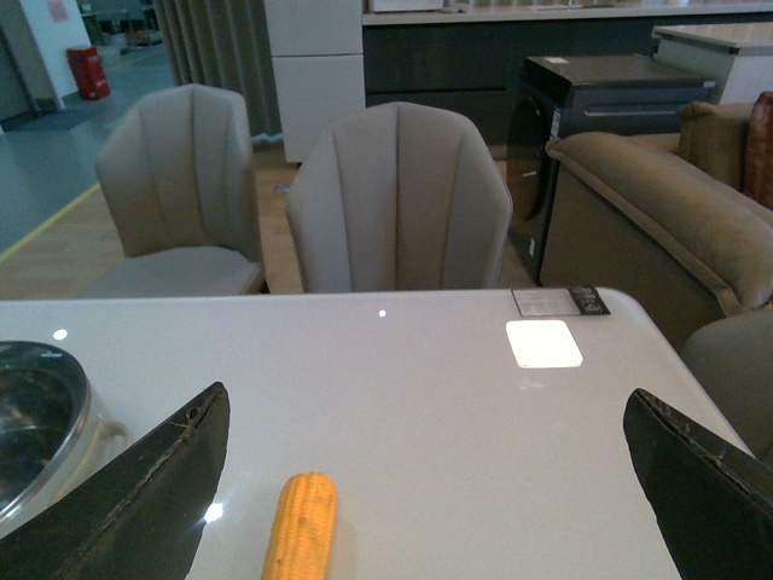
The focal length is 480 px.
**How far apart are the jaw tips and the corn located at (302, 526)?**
roughly 0.33 m

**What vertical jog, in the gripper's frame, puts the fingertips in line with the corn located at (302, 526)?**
down by 0.28 m

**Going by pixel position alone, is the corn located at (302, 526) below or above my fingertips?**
below

